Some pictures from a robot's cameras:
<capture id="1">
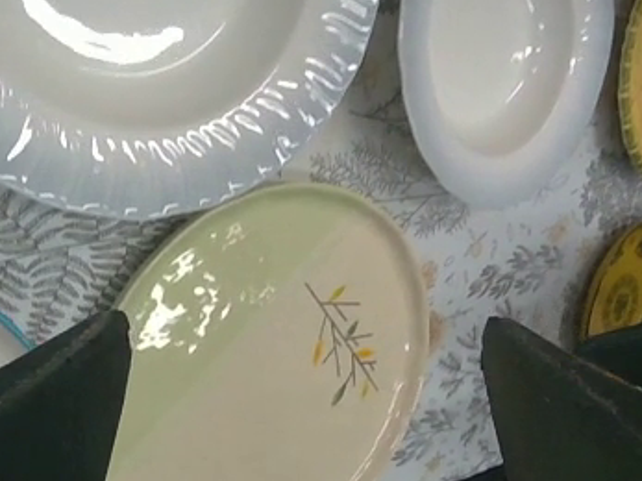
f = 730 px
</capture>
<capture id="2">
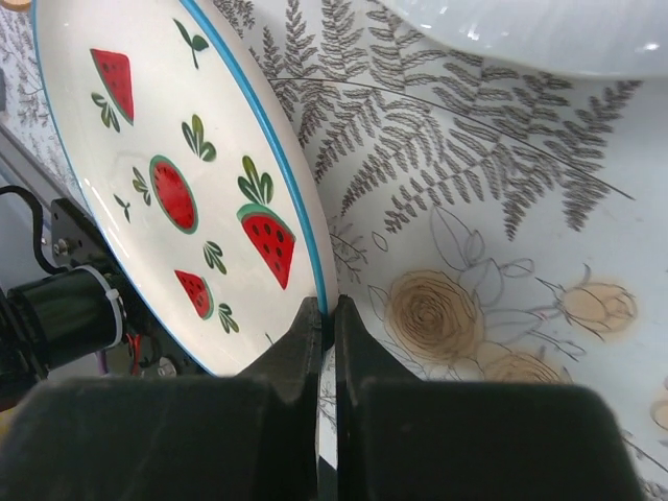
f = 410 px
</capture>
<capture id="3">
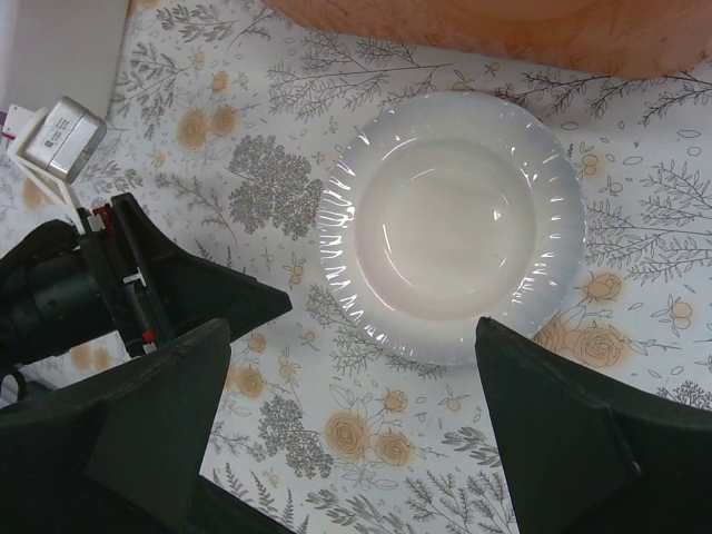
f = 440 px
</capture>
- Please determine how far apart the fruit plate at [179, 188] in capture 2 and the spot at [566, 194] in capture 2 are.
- Close to 16.3 cm.
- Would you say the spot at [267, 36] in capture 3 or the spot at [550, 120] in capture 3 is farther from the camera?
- The spot at [267, 36] in capture 3 is the farther one.
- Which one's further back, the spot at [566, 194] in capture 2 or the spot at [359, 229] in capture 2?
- The spot at [359, 229] in capture 2 is further away.
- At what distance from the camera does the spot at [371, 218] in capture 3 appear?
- About 33.2 cm from the camera.
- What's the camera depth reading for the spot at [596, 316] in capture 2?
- 12.6 cm or so.
